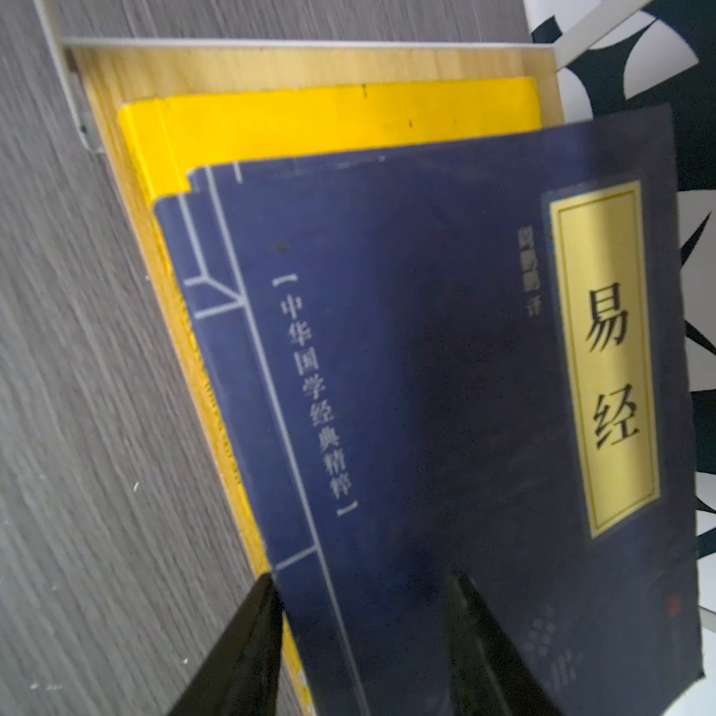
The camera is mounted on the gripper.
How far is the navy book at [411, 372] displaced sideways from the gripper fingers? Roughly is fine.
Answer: Right 0.01 m.
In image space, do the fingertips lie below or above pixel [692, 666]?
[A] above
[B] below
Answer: A
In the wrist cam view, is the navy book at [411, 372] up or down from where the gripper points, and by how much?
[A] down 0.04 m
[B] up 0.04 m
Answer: B
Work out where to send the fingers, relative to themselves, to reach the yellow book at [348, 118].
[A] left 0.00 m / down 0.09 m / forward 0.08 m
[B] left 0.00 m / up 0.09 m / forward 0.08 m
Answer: B
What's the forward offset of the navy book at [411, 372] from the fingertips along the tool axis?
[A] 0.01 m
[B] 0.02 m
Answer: B
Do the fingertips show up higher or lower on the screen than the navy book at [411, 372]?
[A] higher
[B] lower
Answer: B
